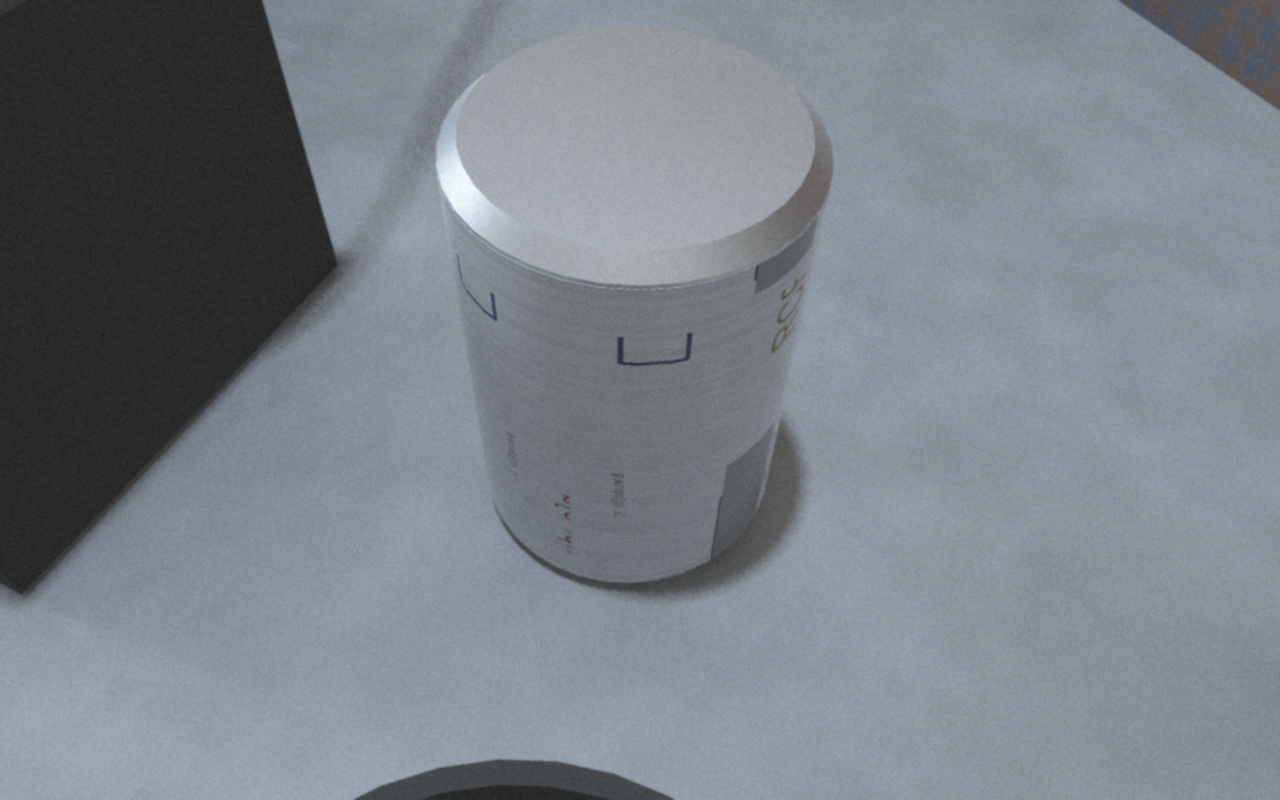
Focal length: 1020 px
Operator: The can @ (631,288) and point (152,170): which is further from the camera?
Robot: point (152,170)
Operator: So how far is point (221,66) from the can @ (631,288)? (in m)
Robot: 0.137 meters
Operator: For the log: distance between point (203,99) and point (1197,90)? (in m)
Robot: 0.351 meters
Operator: When you look at this picture and think about how far things are from the camera, which would you say is nearer, point (1197,90) or point (203,99)?
Robot: point (203,99)
Operator: Find the distance between point (221,66) and the camera. (in m)
Robot: 0.243 meters
Operator: depth from camera for point (694,563)
(in m)
Robot: 0.249 meters
Operator: Can you tell how far point (45,476) is from the camera? (in m)
Robot: 0.238 meters
